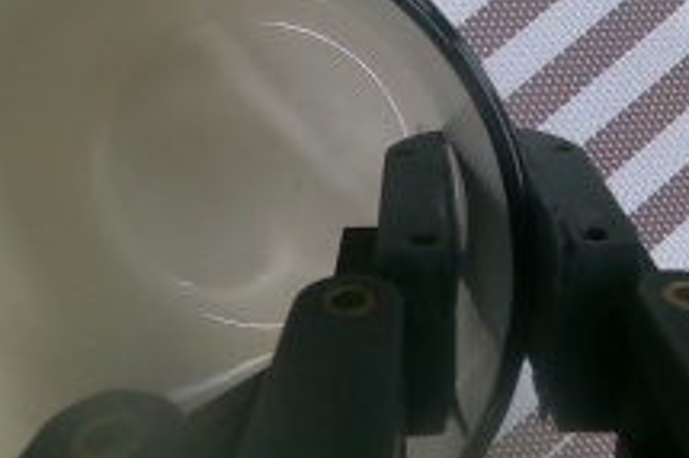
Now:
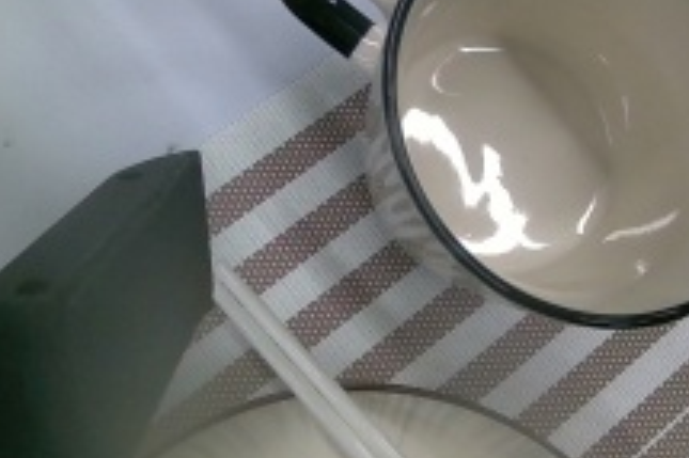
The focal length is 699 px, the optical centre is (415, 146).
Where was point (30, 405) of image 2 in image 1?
on the gripper
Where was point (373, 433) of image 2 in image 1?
out of view
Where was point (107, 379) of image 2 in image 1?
on the gripper
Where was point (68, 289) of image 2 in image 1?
on the gripper
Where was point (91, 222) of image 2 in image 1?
on the gripper
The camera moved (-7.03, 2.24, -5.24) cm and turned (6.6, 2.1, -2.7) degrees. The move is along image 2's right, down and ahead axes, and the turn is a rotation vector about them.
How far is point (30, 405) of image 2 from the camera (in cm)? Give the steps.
Match in image 1: it moves with the camera, so can't triangulate
Depth ≈ 6.3 cm
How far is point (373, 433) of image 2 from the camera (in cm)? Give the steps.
Match in image 1: out of view, so can't triangulate
Depth ≈ 17.8 cm
